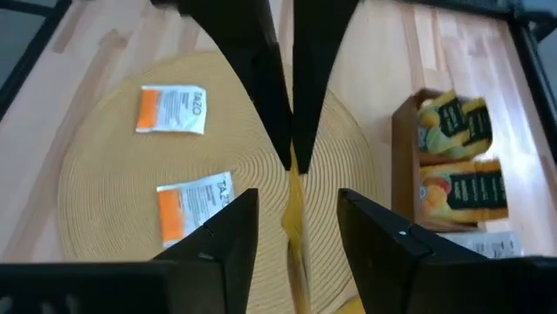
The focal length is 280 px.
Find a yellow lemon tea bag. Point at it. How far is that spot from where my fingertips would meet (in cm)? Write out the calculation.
Where the fingertips would meet: pixel (304, 205), depth ~ 10.9 cm
Yellow lemon tea bag: pixel (463, 197), depth ~ 29.9 cm
Forward = object depth - fingertip depth = 29.9 - 10.9 = 19.0 cm
Right of the fingertips ~ 18.8 cm
Down from the fingertips ~ 2.5 cm
Straight-line distance = sqrt(forward**2 + right**2 + down**2) = sqrt(19.0**2 + 18.8**2 + 2.5**2) = 26.8 cm
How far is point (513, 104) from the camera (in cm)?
44.1
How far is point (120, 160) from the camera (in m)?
0.320
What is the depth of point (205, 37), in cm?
41.1
